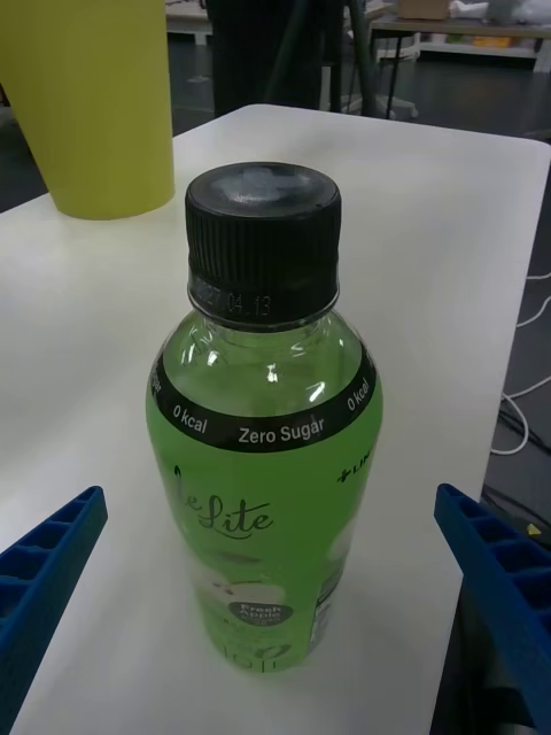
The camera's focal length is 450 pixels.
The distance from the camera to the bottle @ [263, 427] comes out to 94 millimetres.
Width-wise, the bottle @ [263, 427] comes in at 56 millimetres.
